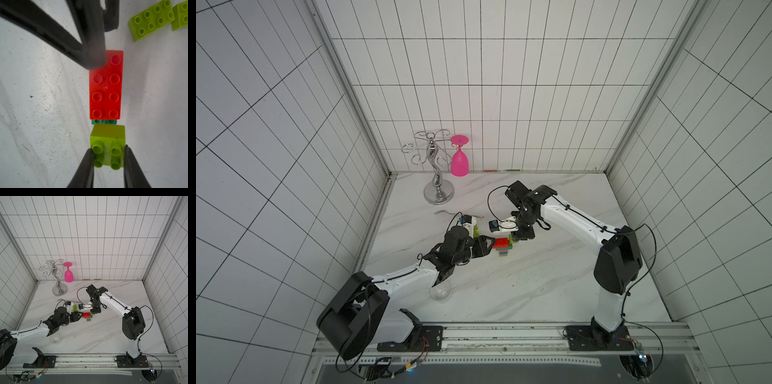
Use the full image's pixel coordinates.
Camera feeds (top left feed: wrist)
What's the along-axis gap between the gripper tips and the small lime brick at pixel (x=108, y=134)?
Close to 6 mm.
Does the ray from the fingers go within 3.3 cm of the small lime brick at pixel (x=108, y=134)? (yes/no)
yes
